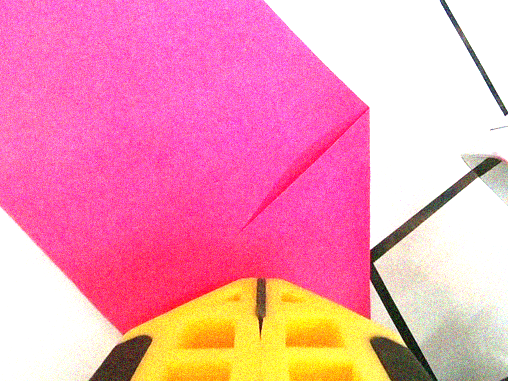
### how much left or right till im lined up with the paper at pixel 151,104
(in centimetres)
Maybe 3.0 cm left.

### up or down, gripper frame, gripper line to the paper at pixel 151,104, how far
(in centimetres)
The paper at pixel 151,104 is 4.5 cm up.

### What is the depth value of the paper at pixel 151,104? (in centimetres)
The depth is 9.7 cm.

